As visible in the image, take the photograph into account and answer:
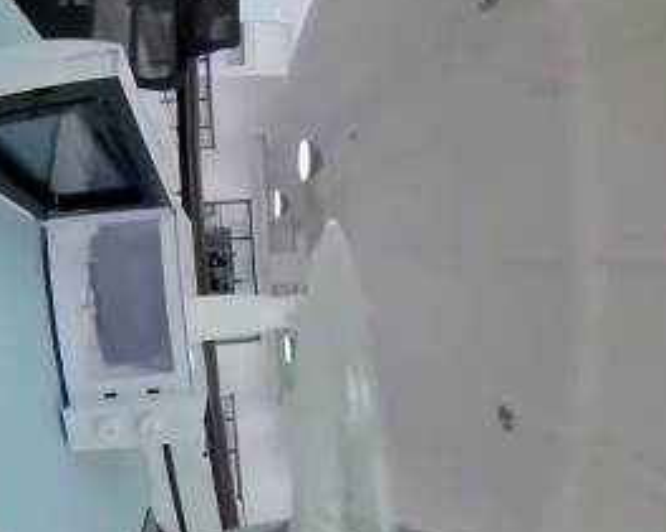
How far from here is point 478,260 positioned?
11.900 ft

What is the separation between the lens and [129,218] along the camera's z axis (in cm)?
62.0

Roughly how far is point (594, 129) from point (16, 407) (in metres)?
3.27

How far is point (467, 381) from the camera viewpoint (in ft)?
12.14

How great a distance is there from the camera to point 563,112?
2.64 metres

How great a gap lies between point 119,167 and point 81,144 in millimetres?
79

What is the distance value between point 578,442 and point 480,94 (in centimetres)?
304.1

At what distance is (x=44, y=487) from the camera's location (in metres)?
0.42

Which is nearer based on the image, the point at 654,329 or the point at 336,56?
the point at 654,329

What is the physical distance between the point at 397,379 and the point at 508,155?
3147mm

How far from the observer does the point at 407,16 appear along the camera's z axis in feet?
11.55

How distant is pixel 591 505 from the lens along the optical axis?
2.19 meters

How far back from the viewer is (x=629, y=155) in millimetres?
2185

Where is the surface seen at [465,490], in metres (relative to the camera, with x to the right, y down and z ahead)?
(1.472, 2.357, 3.521)

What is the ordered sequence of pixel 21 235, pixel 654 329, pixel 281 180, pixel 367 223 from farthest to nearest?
pixel 281 180 > pixel 367 223 > pixel 654 329 > pixel 21 235

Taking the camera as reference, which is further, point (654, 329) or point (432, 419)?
point (432, 419)

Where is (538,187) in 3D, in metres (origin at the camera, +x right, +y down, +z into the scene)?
(1.648, -0.669, 2.933)
